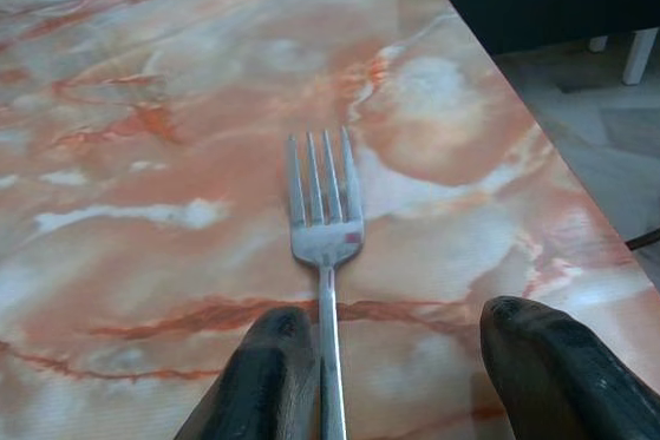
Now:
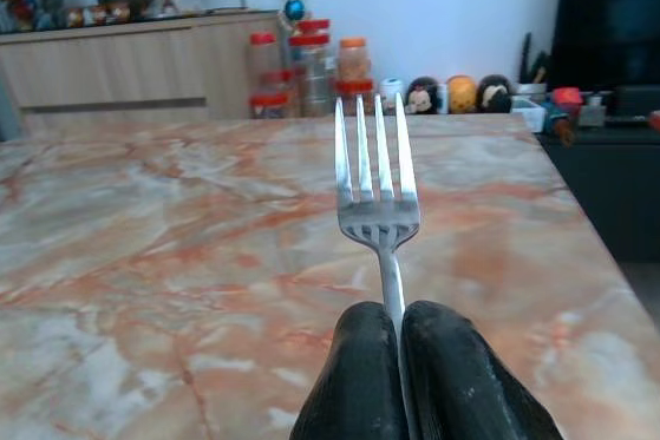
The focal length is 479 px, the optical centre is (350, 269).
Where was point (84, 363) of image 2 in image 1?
out of view
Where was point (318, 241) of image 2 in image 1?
[101, 38]
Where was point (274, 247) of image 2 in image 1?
[45, 55]
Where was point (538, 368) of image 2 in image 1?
[353, 104]
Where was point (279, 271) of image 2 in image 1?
[51, 79]
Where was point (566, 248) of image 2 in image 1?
out of view
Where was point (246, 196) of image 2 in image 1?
[7, 9]
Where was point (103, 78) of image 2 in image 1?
out of view
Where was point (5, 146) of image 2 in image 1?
out of view
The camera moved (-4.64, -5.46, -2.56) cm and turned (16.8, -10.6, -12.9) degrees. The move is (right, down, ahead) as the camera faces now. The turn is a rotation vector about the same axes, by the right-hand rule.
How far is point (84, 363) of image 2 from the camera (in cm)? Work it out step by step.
In image 1: out of view, so can't triangulate
Depth by eye ≈ 27.5 cm
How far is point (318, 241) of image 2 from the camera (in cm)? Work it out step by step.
In image 1: (101, 38)
Lens distortion: small
With the camera's turn undone = (101, 38) rotated by (-16.8, 10.6, 12.9) degrees = (256, 170)
Parallax in y = 170 - 241 = -71 px
Pixels from centre = 170 - 269 = -99 px
Depth = (focal length × move down - pixels from centre × move ahead) / parallax = (479 × (-5.46) - (-99) × (-2.56)) / (-71) = (-2615.34 - 253.44) / (-71) = -2868.78 / (-71) = 40.4 cm
